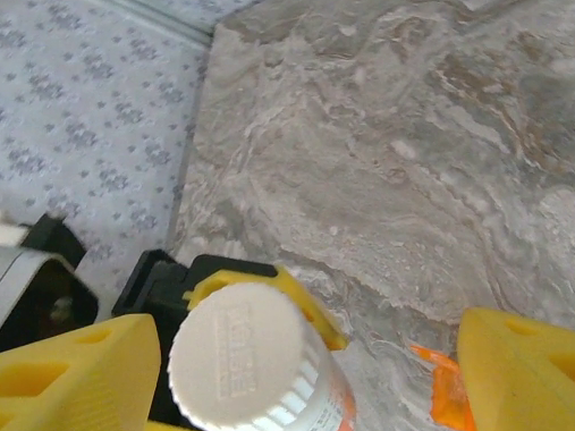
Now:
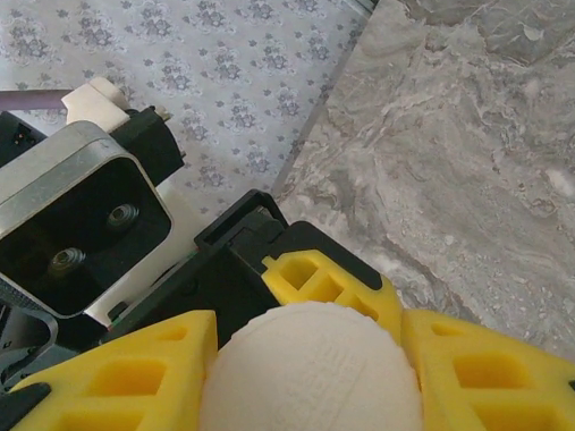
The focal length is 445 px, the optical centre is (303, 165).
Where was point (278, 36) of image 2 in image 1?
[126, 91]
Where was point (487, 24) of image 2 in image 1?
[310, 31]
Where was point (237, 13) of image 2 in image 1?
[75, 79]
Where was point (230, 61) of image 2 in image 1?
[83, 129]
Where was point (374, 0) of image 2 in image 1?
[210, 34]
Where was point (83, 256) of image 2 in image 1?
moved
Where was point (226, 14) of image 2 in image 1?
[63, 83]
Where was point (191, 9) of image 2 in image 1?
[22, 88]
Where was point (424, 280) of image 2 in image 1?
[324, 275]
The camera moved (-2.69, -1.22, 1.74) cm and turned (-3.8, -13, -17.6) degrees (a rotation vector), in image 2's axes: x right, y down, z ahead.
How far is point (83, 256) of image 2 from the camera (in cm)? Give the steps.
Same point in image 1: it moved, so can't triangulate
Estimated depth ≈ 12.3 cm
